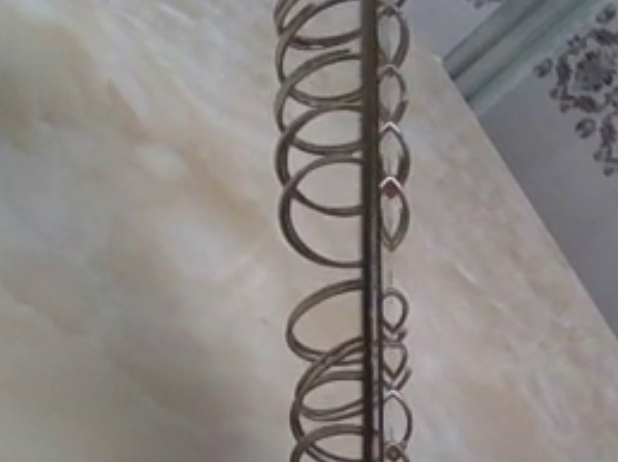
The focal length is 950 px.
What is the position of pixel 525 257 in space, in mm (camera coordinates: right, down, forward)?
(114, 14, 491)

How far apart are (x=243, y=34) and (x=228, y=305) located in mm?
166

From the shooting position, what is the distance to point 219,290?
0.234 meters

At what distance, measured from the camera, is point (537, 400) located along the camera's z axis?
0.359 meters

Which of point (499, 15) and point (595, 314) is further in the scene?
point (499, 15)

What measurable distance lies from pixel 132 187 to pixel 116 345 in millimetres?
56

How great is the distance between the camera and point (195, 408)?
0.640 ft

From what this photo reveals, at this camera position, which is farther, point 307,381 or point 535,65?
point 535,65

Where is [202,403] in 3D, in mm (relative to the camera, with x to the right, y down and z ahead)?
(-22, 36, 198)

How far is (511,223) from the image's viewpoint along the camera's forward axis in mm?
509

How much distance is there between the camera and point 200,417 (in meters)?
0.194

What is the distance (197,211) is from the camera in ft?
0.831

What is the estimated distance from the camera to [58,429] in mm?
163

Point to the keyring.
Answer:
(365, 257)

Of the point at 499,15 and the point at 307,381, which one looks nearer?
the point at 307,381

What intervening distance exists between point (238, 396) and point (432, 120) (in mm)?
338

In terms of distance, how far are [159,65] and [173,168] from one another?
0.051m

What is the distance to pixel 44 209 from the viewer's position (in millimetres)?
203
